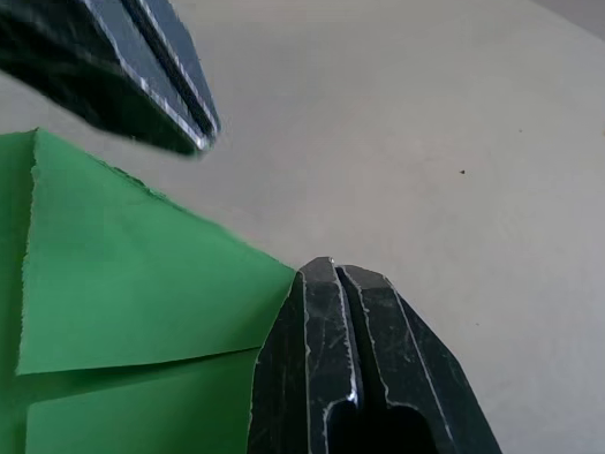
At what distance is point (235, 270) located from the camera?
0.104 metres

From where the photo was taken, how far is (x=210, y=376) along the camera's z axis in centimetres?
8.9

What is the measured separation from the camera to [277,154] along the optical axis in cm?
12.6

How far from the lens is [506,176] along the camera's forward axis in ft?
0.446

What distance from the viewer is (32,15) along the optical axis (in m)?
0.067

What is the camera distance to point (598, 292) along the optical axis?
0.114 m

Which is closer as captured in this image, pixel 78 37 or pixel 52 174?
pixel 78 37

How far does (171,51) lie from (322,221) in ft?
0.181

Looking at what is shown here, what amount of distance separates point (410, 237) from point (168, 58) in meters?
0.073

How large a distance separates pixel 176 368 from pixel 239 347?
0.51 inches

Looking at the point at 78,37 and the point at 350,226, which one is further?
the point at 350,226

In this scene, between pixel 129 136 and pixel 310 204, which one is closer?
pixel 129 136

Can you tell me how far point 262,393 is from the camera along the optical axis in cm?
6.3

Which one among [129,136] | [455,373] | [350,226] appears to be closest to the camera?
[455,373]

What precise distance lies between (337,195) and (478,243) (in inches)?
1.57

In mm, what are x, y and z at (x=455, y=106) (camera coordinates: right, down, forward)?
(52, -41, 153)

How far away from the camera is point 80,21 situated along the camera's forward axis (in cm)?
6.9

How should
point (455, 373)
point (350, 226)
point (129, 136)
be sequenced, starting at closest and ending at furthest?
1. point (455, 373)
2. point (129, 136)
3. point (350, 226)

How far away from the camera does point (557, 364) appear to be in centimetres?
10.0

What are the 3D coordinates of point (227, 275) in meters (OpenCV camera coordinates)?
(-0.017, 0.011, 0.103)

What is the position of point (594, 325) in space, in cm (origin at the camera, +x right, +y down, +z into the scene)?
(7.1, 2.4, 10.8)

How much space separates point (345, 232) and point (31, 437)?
0.077 metres

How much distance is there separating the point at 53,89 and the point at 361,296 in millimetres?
66
